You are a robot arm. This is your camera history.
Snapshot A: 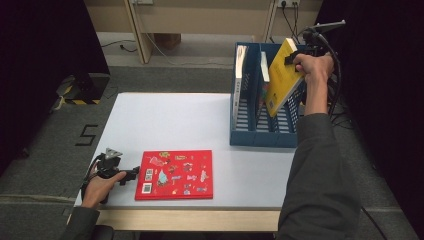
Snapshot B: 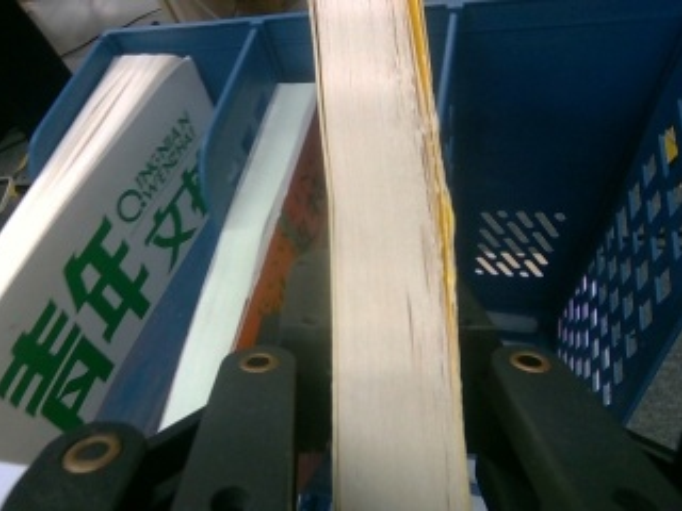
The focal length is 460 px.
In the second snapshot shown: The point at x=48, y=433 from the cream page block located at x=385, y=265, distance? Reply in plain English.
Straight-line distance, the point at x=48, y=433 to the cream page block located at x=385, y=265: 0.186 meters.
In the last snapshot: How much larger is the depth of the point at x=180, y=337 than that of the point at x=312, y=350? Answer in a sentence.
Along the optical axis, the point at x=180, y=337 is offset behind the point at x=312, y=350 by 0.179 meters.
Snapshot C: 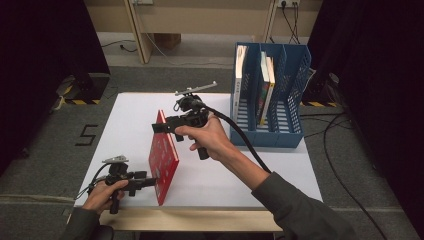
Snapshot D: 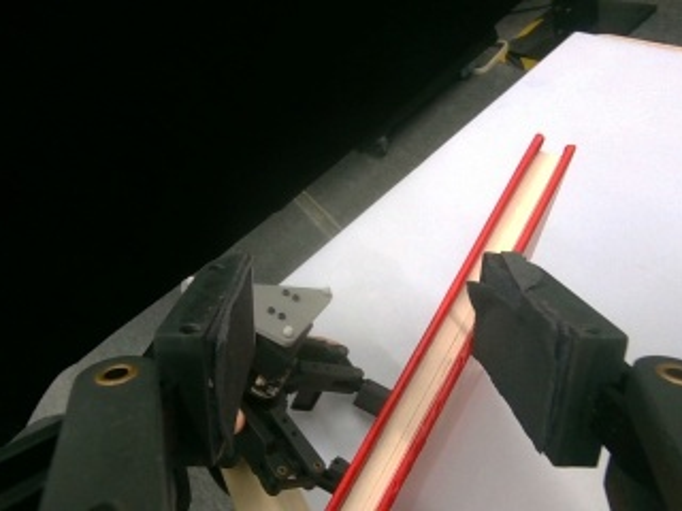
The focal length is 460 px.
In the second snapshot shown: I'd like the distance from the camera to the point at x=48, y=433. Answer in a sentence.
The distance from the camera to the point at x=48, y=433 is 0.187 meters.
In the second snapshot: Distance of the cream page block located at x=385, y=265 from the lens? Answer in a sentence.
Seen from the camera, the cream page block located at x=385, y=265 lies at a depth of 0.075 meters.
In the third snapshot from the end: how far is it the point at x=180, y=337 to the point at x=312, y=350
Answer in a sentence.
In the real scene, the point at x=180, y=337 and the point at x=312, y=350 are separated by 0.201 meters, point to point.
